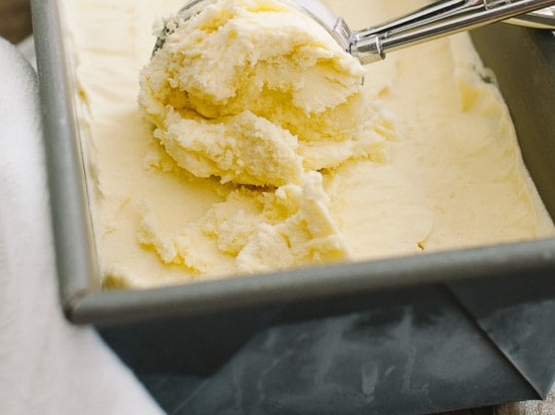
Measured in 3D, the distance from the creamy yellow dessert at (258, 63) to the scoop of ice cream at (252, 92) is 8mm.
The surface at (545, 196) lies at a distance from the surface at (323, 322) of about 80mm.
Along the camera's viewing axis, the creamy yellow dessert at (258, 63) is 362mm out.
The distance from the camera to the scoop of ice cream at (252, 92) is 364mm.
